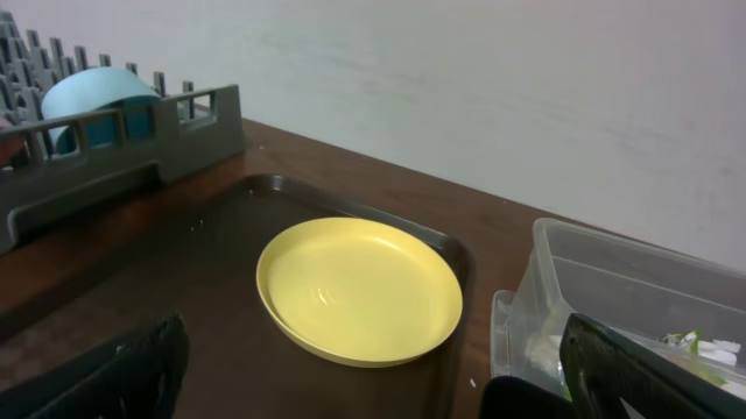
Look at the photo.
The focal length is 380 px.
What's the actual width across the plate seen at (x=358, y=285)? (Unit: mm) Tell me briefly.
From the image, the width of the plate seen at (x=358, y=285) is estimated at 180 mm.
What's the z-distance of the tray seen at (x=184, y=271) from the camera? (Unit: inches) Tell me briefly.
Looking through the camera, the tray seen at (x=184, y=271) is about 13.2 in away.
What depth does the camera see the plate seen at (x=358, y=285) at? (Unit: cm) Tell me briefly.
From the lens, the plate seen at (x=358, y=285) is about 35.6 cm away.
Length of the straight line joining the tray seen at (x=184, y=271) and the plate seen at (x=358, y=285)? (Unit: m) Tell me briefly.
The tray seen at (x=184, y=271) and the plate seen at (x=358, y=285) are 0.156 m apart.
